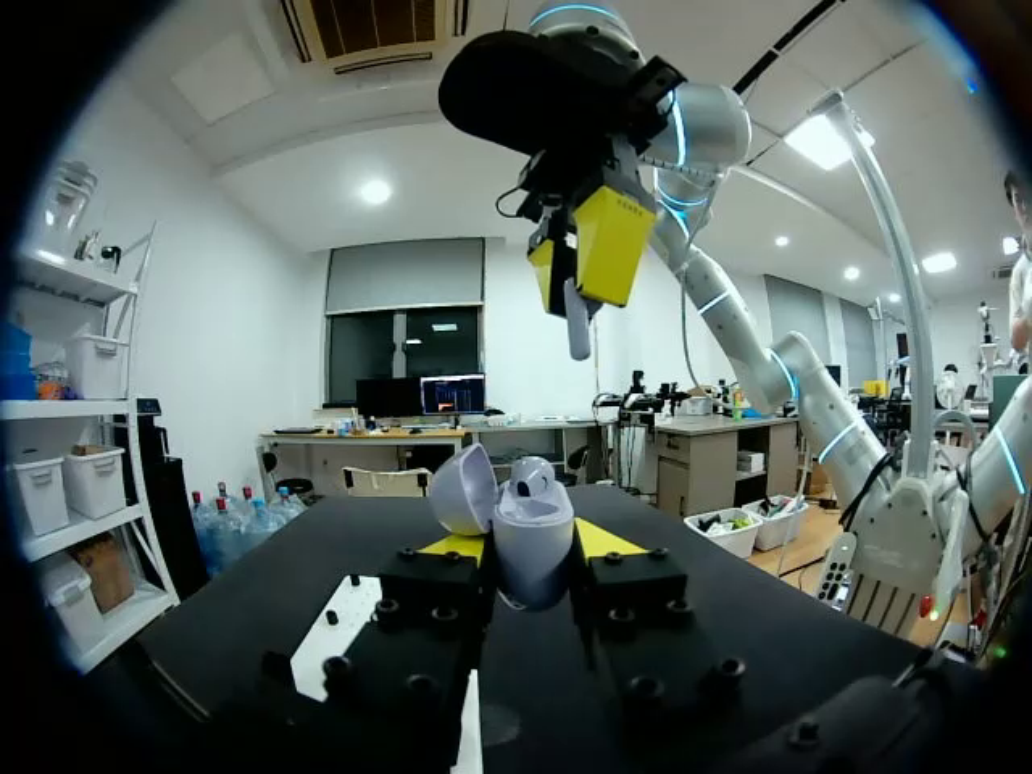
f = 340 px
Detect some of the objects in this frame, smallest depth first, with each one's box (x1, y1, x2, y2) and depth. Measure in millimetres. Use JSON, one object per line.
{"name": "white plastic bin", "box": [743, 495, 808, 551], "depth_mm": 1308}
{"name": "white plastic bin", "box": [684, 508, 761, 558], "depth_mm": 1323}
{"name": "white chair", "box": [342, 466, 432, 498], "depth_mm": 1404}
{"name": "gray cabinet", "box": [658, 432, 737, 518], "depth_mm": 1655}
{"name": "gray cabinet", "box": [766, 422, 798, 495], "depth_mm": 1777}
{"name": "computer monitor", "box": [356, 377, 422, 418], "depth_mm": 2545}
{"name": "computer monitor", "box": [421, 374, 485, 416], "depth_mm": 2691}

